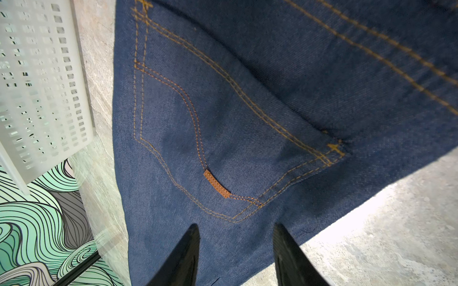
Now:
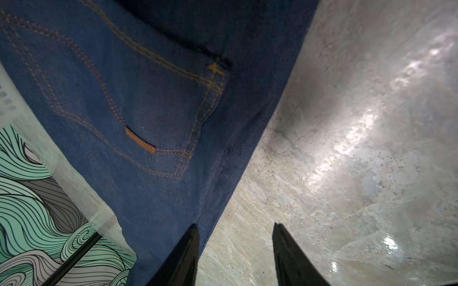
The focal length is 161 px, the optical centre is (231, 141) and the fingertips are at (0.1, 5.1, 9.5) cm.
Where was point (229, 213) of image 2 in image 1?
[262, 278]
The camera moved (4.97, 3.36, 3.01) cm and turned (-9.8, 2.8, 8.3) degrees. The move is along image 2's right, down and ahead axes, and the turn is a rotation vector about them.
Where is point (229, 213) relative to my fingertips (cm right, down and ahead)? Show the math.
Match in image 1: (262, 278)
Lens distortion: small
With the camera's turn undone = (262, 278) rotated by (9.8, -2.8, -8.3) degrees = (266, 231)
Shift in x = 266 - 229 = 37 px
Pixels from centre = 266 - 231 = 35 px
Depth = (focal length × move right - pixels from centre × move ahead) / shift = (161 × 4.97 - 35 × 3.01) / 37 = (800.17 - 105.35) / 37 = 694.82 / 37 = 18.8 cm
Right of the camera ≈ -0.3 cm
Down from the camera ≈ 7.9 cm
Offset = (right, down, depth) - fingertips = (-0.3, 7.9, 18.8) - (0.1, 5.1, 9.5) = (-0.4, 2.8, 9.3) cm
Between the fingers? no
